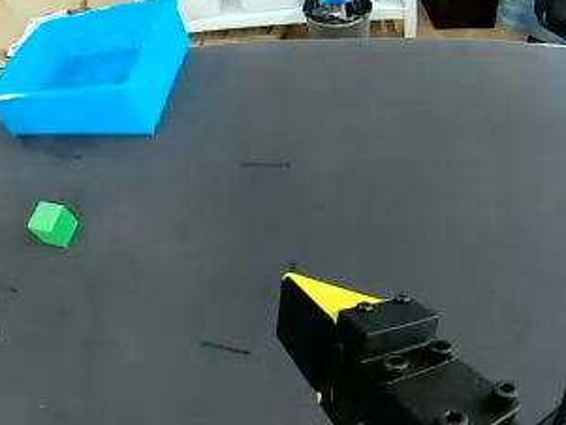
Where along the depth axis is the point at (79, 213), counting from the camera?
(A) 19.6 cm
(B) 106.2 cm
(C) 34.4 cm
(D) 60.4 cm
C
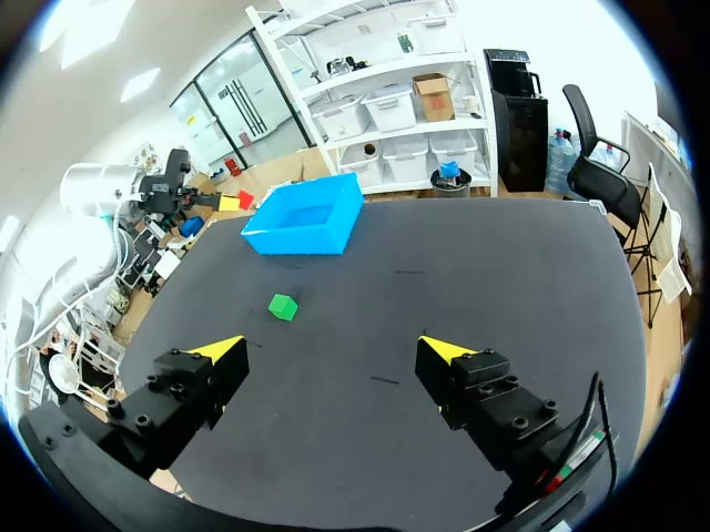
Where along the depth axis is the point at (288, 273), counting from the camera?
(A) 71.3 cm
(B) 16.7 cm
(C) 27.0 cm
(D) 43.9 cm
D
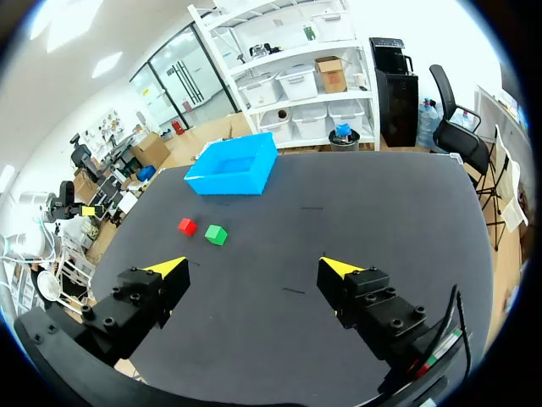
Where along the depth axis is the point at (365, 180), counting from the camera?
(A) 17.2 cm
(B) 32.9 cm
B
